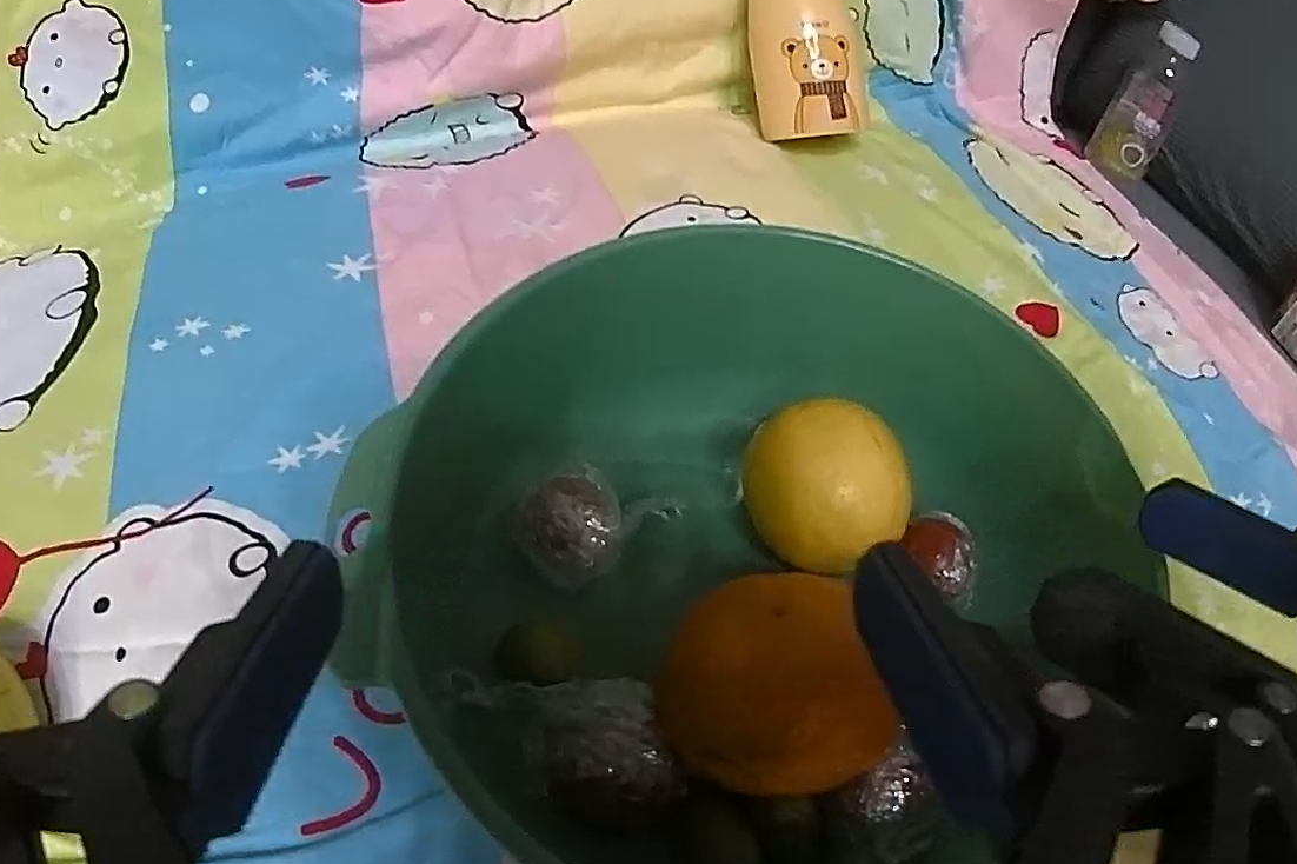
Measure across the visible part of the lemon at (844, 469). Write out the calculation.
Physical size ≈ 5.2 cm
Edges: (755, 530), (895, 436)
Apparent size = √((895 - 755)² + (530 - 436)²) = 169 px
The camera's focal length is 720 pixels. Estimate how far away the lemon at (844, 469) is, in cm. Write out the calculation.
Depth = focal length × physical size / apparent size = 720 × 5.2 / 169 = 22.2 cm
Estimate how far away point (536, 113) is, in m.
0.427
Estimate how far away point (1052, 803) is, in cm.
5.0
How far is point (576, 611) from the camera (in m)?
0.208
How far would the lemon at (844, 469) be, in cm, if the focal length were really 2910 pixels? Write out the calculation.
Depth = focal length × physical size / apparent size = 2910 × 5.2 / 169 = 89.5 cm
